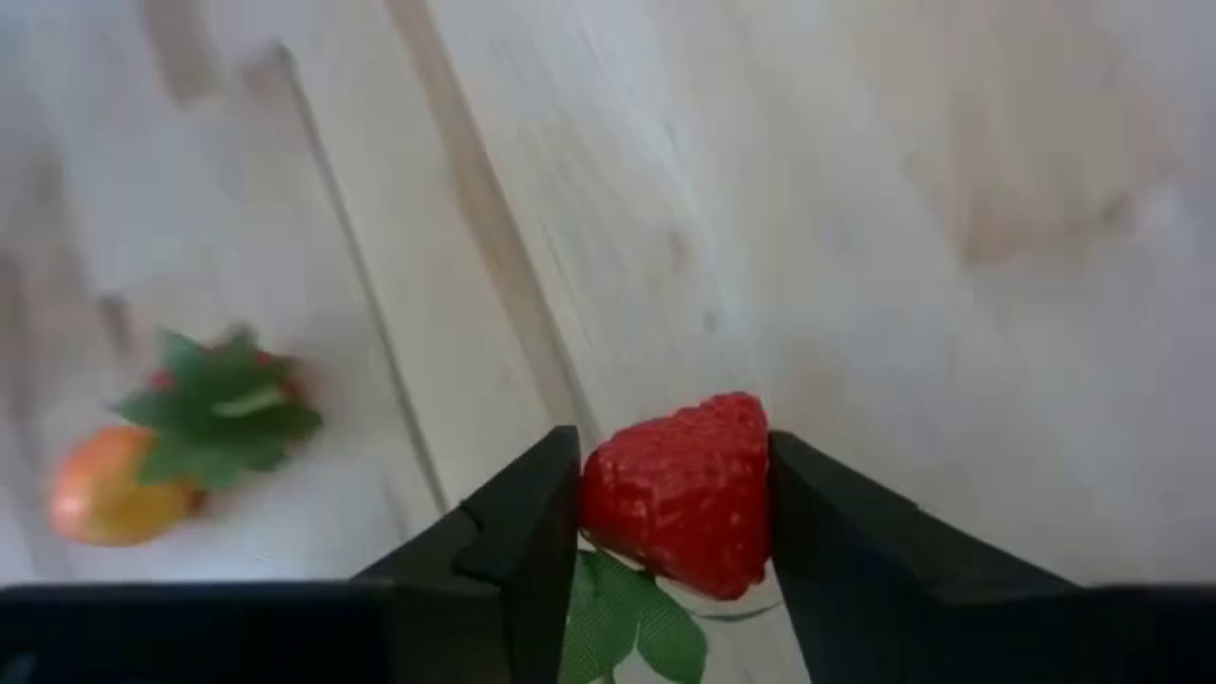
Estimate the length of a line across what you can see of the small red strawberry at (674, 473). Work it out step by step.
Physical size ≈ 2.5 cm
Edges: (674, 415), (674, 578)
Apparent size = 578 - 415 = 163 px
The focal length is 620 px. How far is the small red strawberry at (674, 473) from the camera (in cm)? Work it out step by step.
Depth = focal length · physical size / apparent size = 620 · 2.5 / 163 = 9.5 cm
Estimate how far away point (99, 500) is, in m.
0.148
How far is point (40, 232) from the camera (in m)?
0.193
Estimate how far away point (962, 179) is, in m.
0.132
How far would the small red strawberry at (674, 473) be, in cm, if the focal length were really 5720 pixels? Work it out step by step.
Depth = focal length · physical size / apparent size = 5720 · 2.5 / 163 = 87.7 cm
